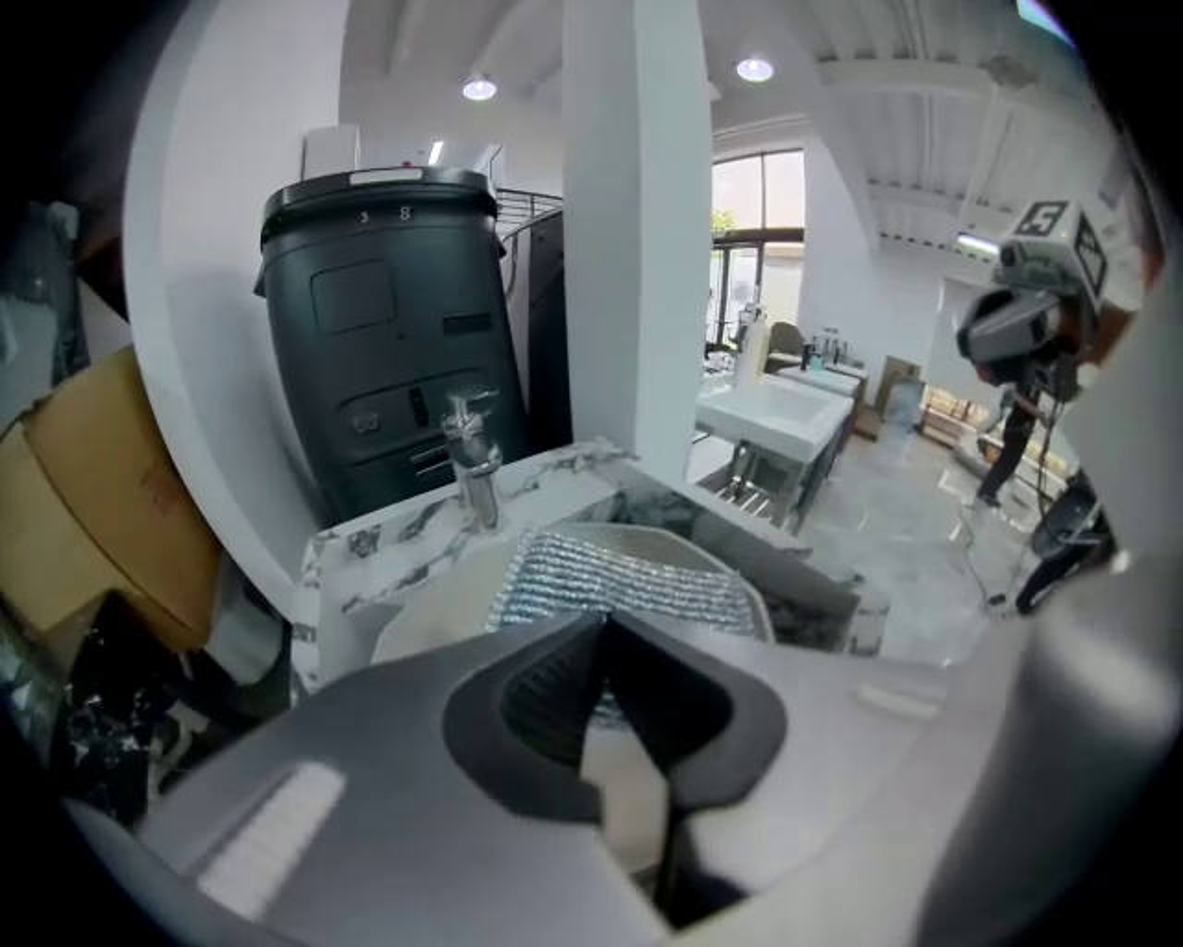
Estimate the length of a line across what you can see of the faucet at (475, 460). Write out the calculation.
Physical span ≈ 5.2 cm
Edges: (452, 462), (500, 459)
Apparent span = √((500 − 452)² + (462 − 459)²) = 48 px
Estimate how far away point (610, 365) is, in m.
0.533
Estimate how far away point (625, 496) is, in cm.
42.2
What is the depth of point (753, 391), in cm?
93.2
